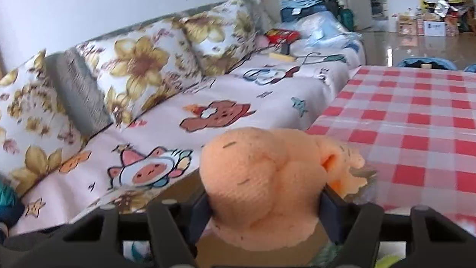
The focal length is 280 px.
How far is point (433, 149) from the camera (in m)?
0.458
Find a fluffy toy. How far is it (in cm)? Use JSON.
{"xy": [264, 181], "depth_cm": 11.3}
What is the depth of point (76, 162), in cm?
77.8
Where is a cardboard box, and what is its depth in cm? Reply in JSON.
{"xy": [433, 29], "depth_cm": 322.3}
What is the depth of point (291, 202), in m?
0.115
